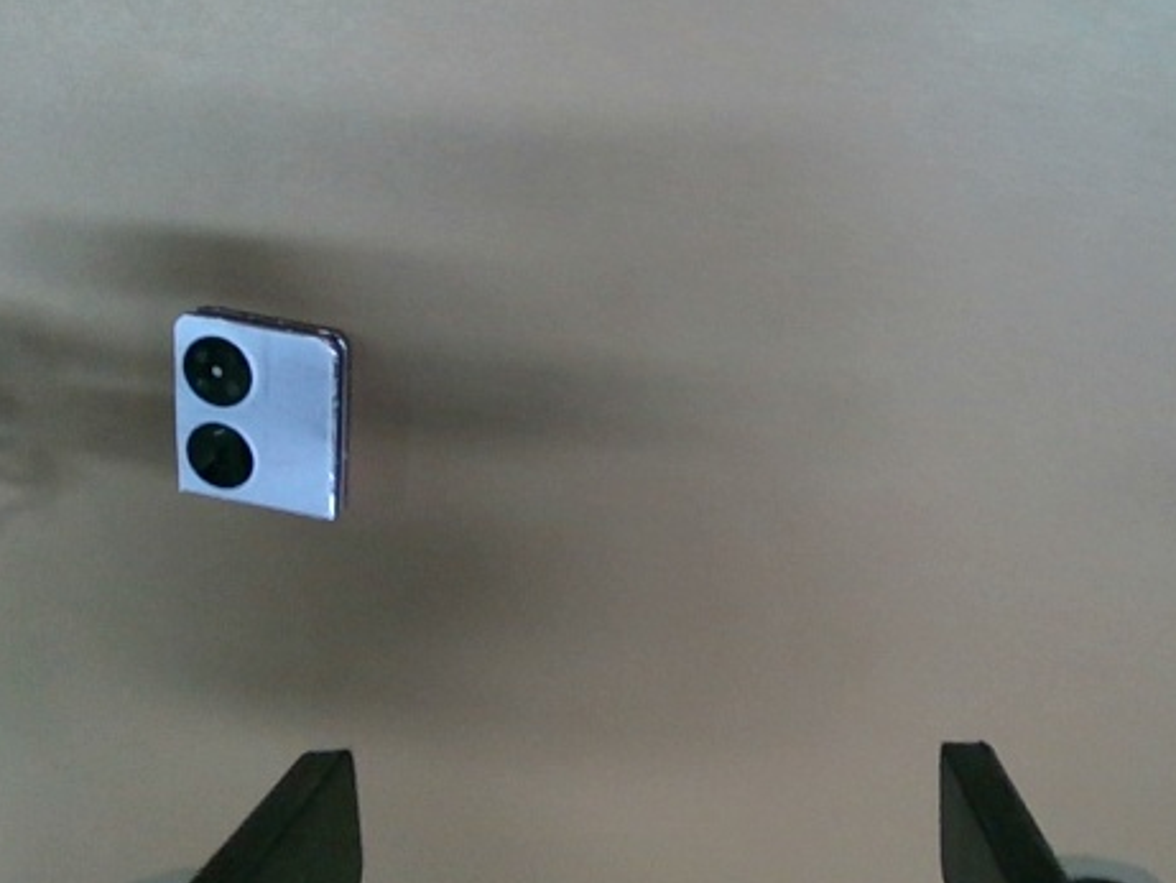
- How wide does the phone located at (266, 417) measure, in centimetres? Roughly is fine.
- 8 cm
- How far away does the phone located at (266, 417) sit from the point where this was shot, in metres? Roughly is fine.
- 0.42 m
